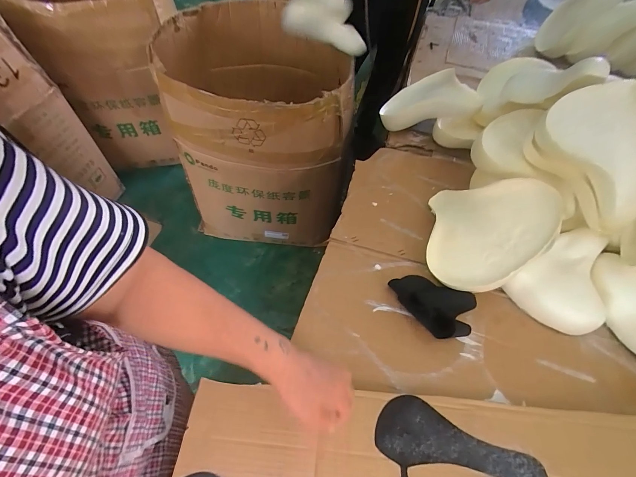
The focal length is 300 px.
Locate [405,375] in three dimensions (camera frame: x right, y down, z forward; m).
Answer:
(0.150, 0.235, 0.519)

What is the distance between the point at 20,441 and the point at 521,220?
0.696 meters

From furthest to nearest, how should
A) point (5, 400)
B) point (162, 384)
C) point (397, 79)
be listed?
point (397, 79)
point (162, 384)
point (5, 400)

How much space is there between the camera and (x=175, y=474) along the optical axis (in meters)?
0.386

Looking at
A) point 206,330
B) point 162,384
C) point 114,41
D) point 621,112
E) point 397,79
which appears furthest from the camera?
point 397,79

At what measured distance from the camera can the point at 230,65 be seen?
127.3 centimetres

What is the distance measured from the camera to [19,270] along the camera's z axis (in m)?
0.171

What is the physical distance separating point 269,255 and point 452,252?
95.0 cm

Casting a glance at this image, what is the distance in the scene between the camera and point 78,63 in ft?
3.670

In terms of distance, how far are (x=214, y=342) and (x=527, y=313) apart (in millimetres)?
584

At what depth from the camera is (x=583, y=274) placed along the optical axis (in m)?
0.594

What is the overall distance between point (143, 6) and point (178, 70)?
8.78 inches

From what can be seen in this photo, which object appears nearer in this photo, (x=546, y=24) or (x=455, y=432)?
(x=455, y=432)

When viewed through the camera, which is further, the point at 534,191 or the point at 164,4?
the point at 164,4

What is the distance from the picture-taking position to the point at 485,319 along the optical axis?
0.577m

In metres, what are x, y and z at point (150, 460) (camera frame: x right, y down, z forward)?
(-0.242, 0.321, 0.439)

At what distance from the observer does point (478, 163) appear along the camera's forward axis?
69.9cm

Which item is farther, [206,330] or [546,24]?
[546,24]

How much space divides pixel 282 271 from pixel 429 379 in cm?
93.7

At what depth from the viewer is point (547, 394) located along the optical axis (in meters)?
0.521

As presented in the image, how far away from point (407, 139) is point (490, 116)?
0.209 metres

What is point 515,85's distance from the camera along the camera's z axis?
0.771 metres

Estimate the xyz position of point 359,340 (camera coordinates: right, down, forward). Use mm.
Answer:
(75, 185, 550)
